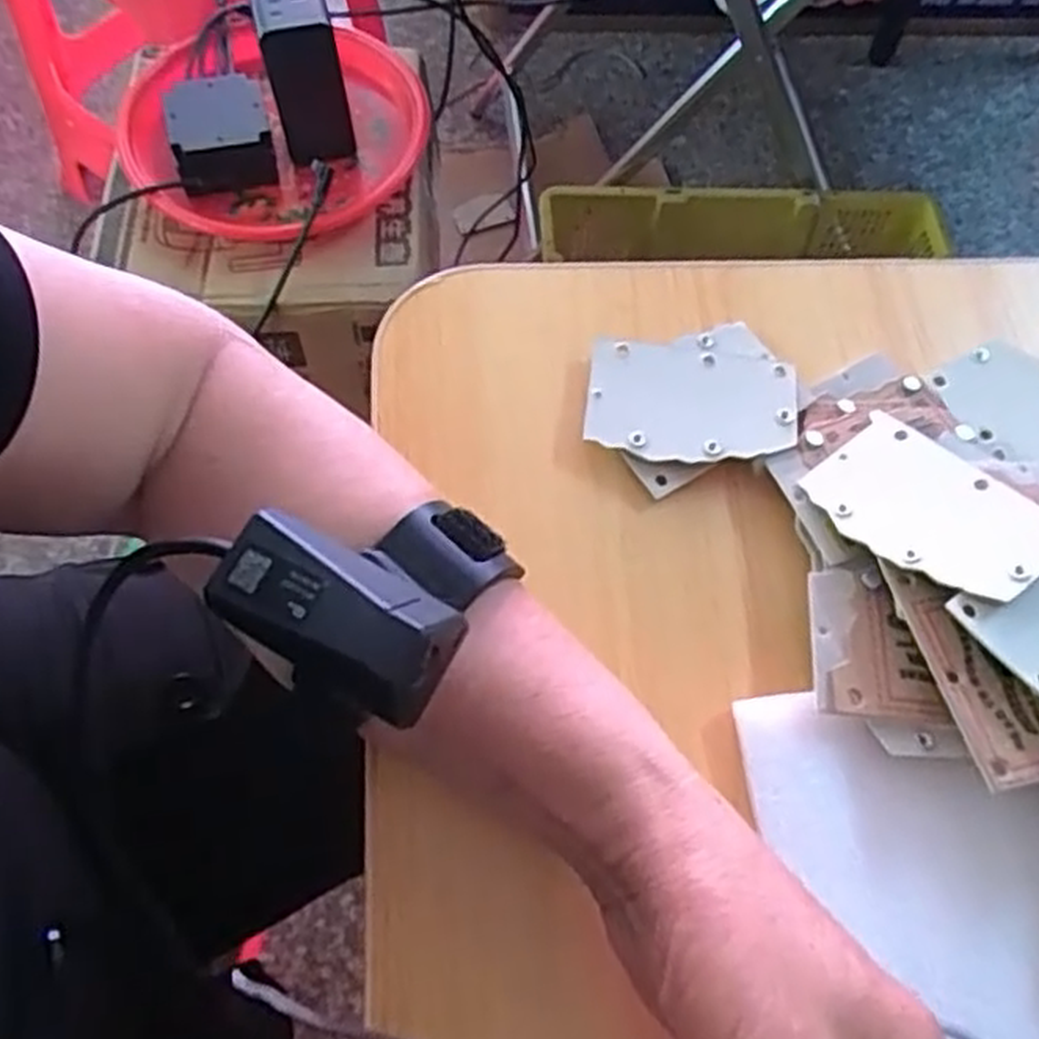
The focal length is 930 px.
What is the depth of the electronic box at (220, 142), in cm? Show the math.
Edges: (218, 74), (218, 195)
Real span ≈ 9.4 cm
Span in pixels = 195 − 74 = 121 px
Depth = focal length × real span ÷ span in pixels = 930 × 9.4 ÷ 121 = 72.2 cm
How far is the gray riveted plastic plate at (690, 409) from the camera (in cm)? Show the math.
Edges: (586, 398), (799, 406)
Real span ≈ 8.8 cm
Span in pixels = √((799 − 586)² + (406 − 398)²) = 213 px
Depth = focal length × real span ÷ span in pixels = 930 × 8.8 ÷ 213 = 38.4 cm
